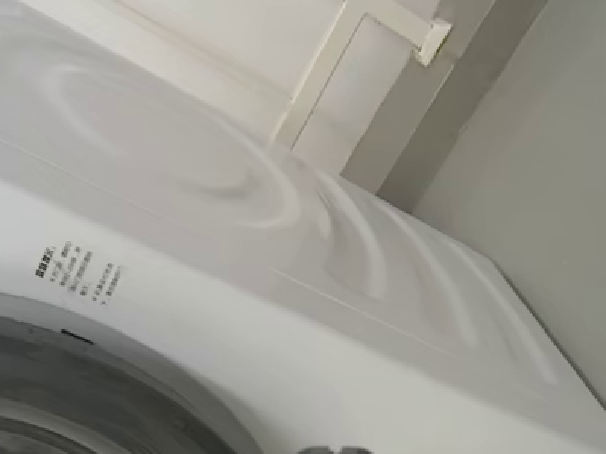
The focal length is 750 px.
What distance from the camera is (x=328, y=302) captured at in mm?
491

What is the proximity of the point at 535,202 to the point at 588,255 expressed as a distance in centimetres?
15.1

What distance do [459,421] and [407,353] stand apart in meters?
0.062

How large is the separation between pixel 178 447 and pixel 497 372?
0.809 ft

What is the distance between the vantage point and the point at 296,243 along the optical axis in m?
0.554

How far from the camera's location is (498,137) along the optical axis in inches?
42.91

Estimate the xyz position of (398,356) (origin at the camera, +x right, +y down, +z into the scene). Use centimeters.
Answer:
(6.3, 8.5, 48.3)

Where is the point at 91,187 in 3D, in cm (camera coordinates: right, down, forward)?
(-12.6, -2.2, 45.7)

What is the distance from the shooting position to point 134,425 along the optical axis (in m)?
0.425

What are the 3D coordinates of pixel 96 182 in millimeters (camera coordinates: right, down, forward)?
(-125, -25, 463)

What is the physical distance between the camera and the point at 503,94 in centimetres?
114.2

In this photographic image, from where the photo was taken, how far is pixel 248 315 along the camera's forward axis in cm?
45.2

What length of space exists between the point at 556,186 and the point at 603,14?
9.97 inches

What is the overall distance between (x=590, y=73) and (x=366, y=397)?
0.630 meters

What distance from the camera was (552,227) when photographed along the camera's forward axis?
855mm

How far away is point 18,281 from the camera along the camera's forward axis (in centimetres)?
42.6

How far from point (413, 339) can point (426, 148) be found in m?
0.707

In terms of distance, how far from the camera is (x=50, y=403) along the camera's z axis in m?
0.409
